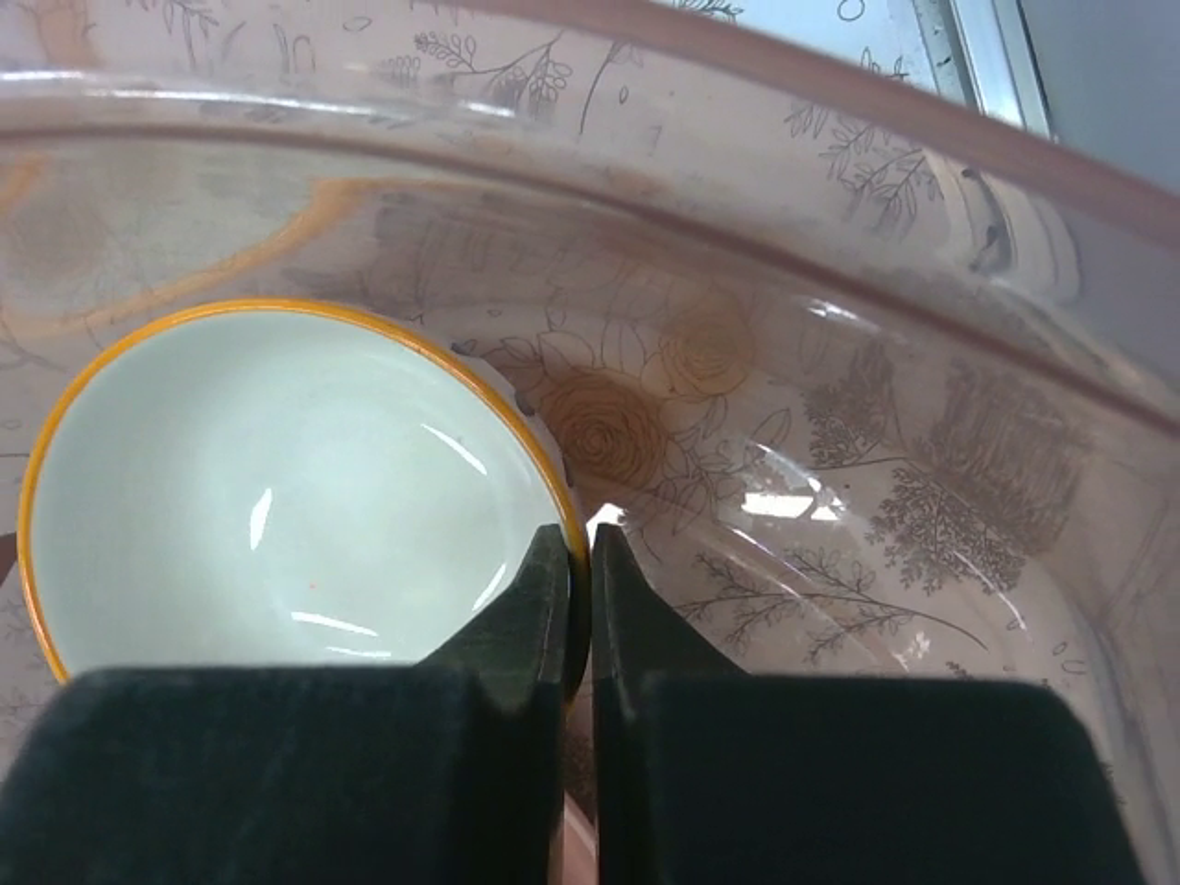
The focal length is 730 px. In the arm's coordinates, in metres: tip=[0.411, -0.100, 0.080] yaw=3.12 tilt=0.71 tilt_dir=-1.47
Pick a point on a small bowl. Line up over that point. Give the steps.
Small bowl: pixel (271, 480)
Where the gripper would land: (612, 477)
Gap right in the picture ≈ -0.071 m
Gap up in the picture ≈ 0.010 m
Picture right, in the arm's axes = (cos(yaw), sin(yaw)) = (cos(3.12), sin(3.12)) = (-1.000, 0.022)
Picture up, in the arm's axes = (-sin(yaw), cos(yaw)) = (-0.022, -1.000)
Move = gap right * picture right + gap up * picture up = -0.071 * (-1.000, 0.022) + 0.010 * (-0.022, -1.000) = (0.071, -0.012) m
New position = tip + move = (0.411, -0.100) + (0.071, -0.012) = (0.482, -0.112) m
Length of the move = sqrt(0.071^2 + (-0.012)^2) = 0.072 m
Already lined up (within 0.02 m)? 0.072 >= 0.02, so no
